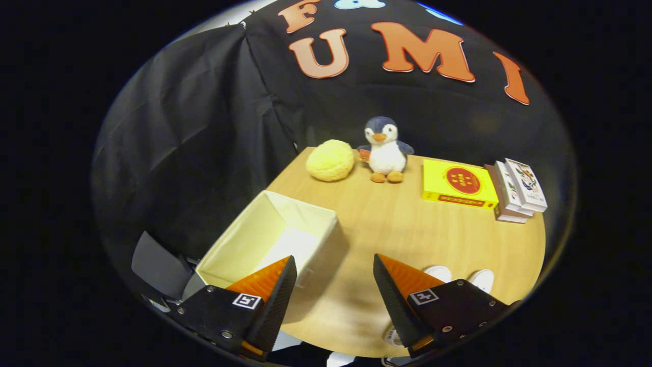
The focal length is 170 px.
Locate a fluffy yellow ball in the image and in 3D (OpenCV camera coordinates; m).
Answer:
(329, 160), at (-0.006, -0.107, 0.513)

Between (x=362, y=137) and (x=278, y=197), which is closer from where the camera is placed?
(x=278, y=197)

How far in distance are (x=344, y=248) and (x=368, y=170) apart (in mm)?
333

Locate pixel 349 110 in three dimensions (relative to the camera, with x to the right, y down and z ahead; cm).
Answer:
(8.2, -42.6, 70.0)

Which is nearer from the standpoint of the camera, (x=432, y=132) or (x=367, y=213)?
(x=367, y=213)

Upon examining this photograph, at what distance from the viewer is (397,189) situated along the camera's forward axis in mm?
485

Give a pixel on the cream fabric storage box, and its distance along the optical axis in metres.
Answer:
(265,237), 0.378 metres

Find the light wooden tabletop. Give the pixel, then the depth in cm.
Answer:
(386, 230), 39.4 cm

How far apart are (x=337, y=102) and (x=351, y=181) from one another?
45.9 centimetres

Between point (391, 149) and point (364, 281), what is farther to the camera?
point (391, 149)

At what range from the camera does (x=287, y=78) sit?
673 mm

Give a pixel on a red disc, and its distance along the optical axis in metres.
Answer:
(458, 184), 0.398 metres

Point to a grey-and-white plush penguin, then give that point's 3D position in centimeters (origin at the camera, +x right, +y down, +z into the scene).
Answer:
(385, 149), at (16.3, -14.0, 47.3)

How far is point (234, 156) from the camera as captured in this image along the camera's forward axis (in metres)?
0.81

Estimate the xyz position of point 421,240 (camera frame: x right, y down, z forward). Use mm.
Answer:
(217, 139, 347)

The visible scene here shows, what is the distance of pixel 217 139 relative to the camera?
2.265 ft

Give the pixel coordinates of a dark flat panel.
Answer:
(155, 265)

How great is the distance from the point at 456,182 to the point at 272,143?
950 mm

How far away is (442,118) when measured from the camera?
0.48 meters

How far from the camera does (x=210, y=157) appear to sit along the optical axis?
2.258 ft

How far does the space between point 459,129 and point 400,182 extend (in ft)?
1.21

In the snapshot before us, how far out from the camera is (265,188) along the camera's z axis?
3.321ft

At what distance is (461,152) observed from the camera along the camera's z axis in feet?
1.74
